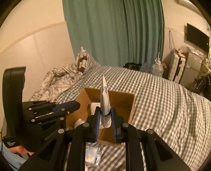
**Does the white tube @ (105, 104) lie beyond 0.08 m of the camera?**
yes

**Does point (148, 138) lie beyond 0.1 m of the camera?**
no

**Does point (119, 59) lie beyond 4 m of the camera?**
no

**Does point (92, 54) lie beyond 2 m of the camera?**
no

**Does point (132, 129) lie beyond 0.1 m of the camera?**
no

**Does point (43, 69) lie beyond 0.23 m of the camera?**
yes

